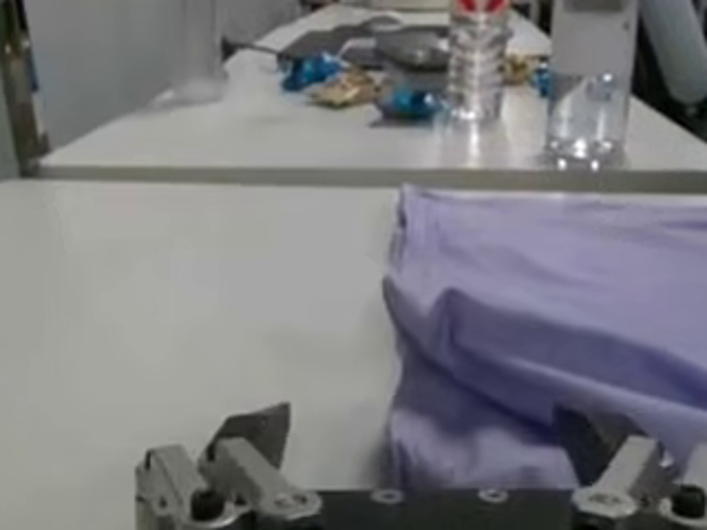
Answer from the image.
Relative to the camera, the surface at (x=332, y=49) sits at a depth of 1.184 m.
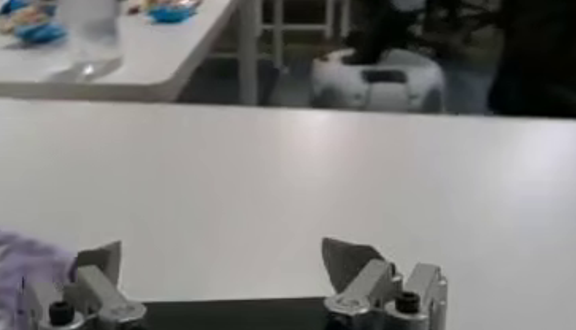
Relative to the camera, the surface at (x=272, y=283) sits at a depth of 0.334 m.
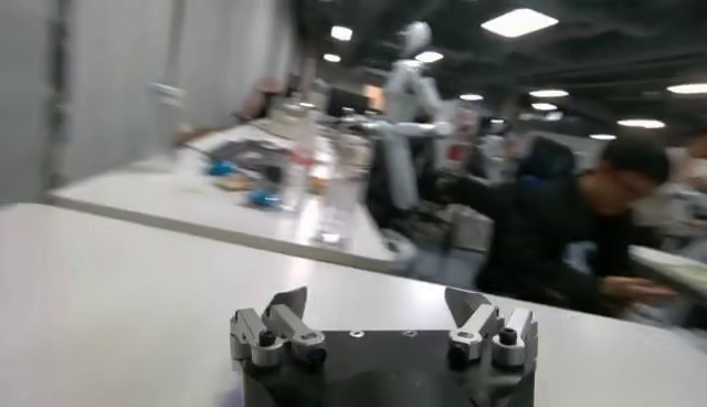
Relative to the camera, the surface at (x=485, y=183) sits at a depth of 2.874 m.
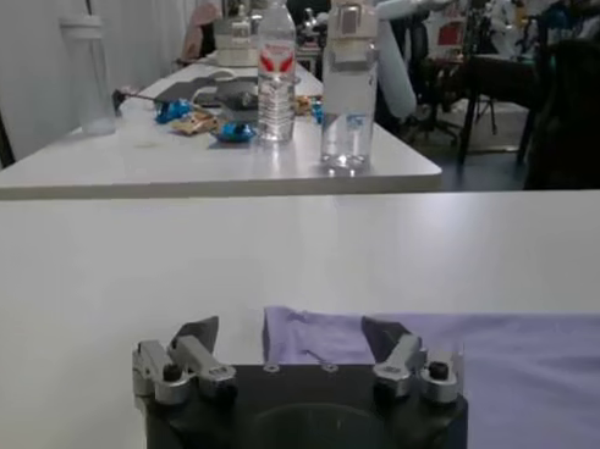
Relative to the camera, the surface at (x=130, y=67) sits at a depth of 3.168 m.
